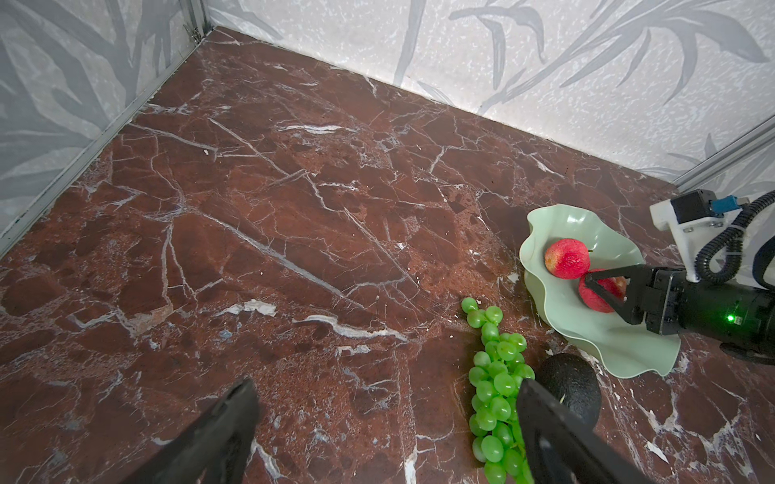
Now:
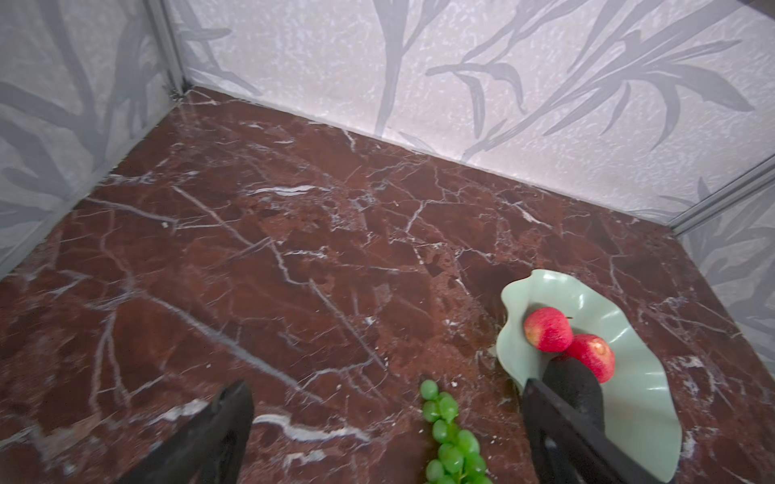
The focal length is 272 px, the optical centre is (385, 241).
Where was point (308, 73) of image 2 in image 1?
[330, 15]
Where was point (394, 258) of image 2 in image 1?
[420, 195]
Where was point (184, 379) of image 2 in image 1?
[241, 282]
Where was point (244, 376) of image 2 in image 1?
[293, 283]
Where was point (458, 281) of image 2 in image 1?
[479, 218]
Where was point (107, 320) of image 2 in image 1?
[166, 229]
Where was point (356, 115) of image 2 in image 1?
[376, 63]
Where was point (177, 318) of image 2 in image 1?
[229, 232]
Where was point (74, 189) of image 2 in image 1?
[111, 121]
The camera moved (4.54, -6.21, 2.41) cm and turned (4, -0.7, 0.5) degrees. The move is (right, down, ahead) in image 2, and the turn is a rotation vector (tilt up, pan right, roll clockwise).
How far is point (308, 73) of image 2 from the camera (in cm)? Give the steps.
In image 1: (330, 15)
Lens distortion: small, but non-square pixels can throw off triangulation
Depth: about 51.1 cm
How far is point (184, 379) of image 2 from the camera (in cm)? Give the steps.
In image 1: (241, 282)
Lens distortion: small, but non-square pixels can throw off triangulation
Depth: about 26.2 cm
